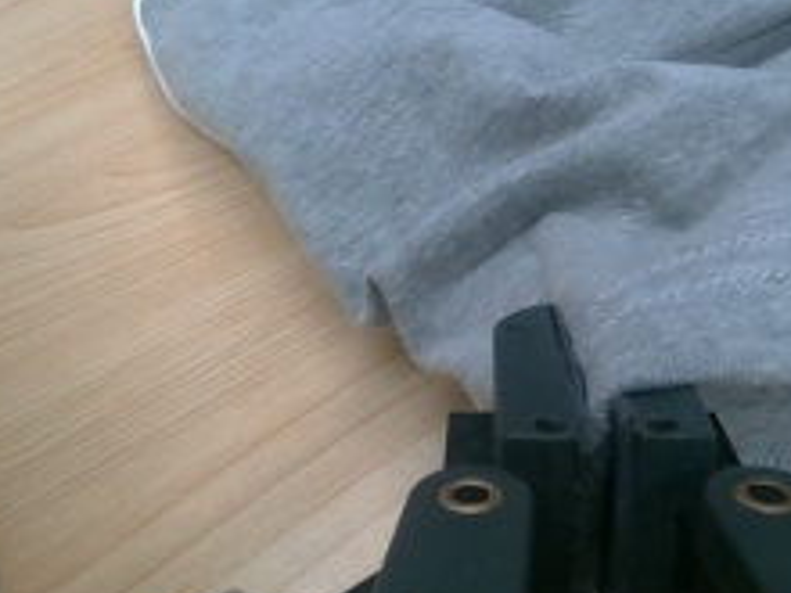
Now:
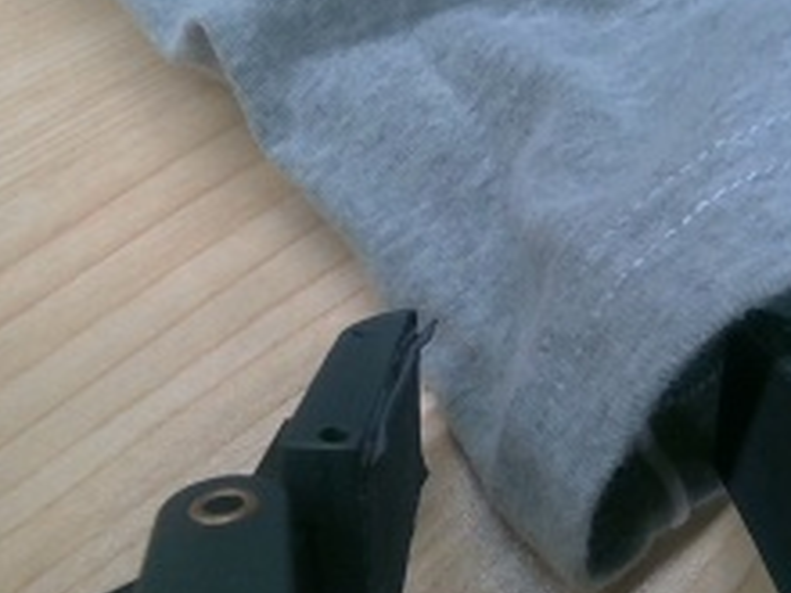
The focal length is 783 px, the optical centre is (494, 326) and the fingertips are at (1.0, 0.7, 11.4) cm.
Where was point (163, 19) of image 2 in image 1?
[357, 290]
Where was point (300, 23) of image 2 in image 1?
[439, 261]
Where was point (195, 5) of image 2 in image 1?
[370, 268]
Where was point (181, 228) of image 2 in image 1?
[355, 447]
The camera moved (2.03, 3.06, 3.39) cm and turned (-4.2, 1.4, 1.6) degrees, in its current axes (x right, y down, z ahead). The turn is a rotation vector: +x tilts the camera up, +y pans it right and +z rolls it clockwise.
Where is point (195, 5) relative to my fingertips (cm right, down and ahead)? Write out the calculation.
Match in image 1: (370, 268)
Lens distortion: small
Without the rotation = (370, 268) rotated by (4.2, -1.4, -1.6) degrees = (347, 213)
Parallax in y = 213 - 5 = 208 px
Pixels from centre = 213 - 326 = -113 px
Depth = (focal length * move down - pixels from centre * move ahead) / parallax = (783 * 3.06 - (-113) * 3.39) / 208 = (2395.98 - (-383.07)) / 208 = 2779.05 / 208 = 13.4 cm
Right of the camera = (x - centre x) * depth / focal length = (195 - 494) * 13.4 / 783 = -5.1 cm
Down from the camera = (y - centre y) * depth / focal length = (5 - 326) * 13.4 / 783 = -5.5 cm
Offset = (right, down, depth) - fingertips = (-5.1, -5.5, 13.4) - (1.0, 0.7, 11.4) = (-6.1, -6.2, 2.0) cm
Between the fingers? no
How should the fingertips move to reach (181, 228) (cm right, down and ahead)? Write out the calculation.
Match in image 1: (355, 447)
Lens distortion: small
Without the rotation = (355, 447) rotated by (4.2, -1.4, -1.6) degrees = (339, 393)
Parallax in y = 393 - 228 = 165 px
Pixels from centre = 393 - 326 = 67 px
Depth = (focal length * move down - pixels from centre * move ahead) / parallax = (783 * 3.06 - 67 * 3.39) / 165 = (2395.98 - 227.13) / 165 = 2168.85 / 165 = 13.1 cm
Right of the camera = (x - centre x) * depth / focal length = (181 - 494) * 13.1 / 783 = -5.2 cm
Down from the camera = (y - centre y) * depth / focal length = (228 - 326) * 13.1 / 783 = -1.6 cm
Offset = (right, down, depth) - fingertips = (-5.2, -1.6, 13.1) - (1.0, 0.7, 11.4) = (-6.2, -2.3, 1.7) cm
Between the fingers? no
